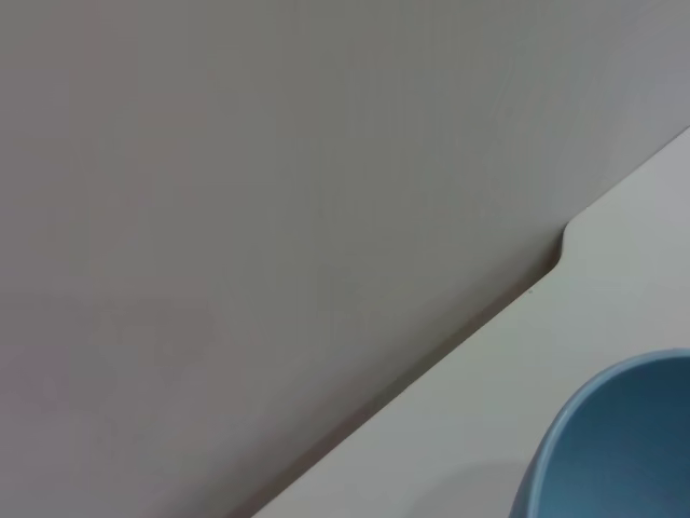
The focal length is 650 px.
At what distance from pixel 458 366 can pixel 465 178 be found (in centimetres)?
12.4

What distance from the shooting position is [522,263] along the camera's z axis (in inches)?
20.01

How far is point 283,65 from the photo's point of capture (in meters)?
0.27

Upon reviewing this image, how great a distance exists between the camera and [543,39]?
15.07 inches

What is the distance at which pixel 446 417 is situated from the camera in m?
0.41

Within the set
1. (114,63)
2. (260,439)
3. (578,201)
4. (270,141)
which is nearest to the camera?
(114,63)

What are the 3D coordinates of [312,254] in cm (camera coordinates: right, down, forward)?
(-1.3, -0.4, 33.8)

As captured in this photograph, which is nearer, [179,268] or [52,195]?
[52,195]

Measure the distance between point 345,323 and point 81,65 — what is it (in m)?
0.22

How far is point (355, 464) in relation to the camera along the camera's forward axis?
0.39m

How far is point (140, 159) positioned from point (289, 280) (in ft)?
0.37

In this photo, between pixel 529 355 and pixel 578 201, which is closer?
pixel 529 355

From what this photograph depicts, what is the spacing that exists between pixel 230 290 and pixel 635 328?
0.28 metres

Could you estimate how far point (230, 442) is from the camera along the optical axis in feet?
1.21

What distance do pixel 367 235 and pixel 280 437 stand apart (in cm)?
13.7

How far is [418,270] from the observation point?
0.41 meters

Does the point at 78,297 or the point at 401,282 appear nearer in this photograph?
the point at 78,297

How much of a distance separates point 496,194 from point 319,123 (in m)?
0.18

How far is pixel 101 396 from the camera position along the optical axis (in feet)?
0.96

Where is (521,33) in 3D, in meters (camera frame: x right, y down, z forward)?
(0.101, -0.126, 0.366)

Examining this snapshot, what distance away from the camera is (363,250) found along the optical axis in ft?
1.20

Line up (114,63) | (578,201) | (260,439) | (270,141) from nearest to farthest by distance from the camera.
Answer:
(114,63) → (270,141) → (260,439) → (578,201)

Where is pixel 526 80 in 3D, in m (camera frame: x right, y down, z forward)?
(0.112, -0.107, 0.391)
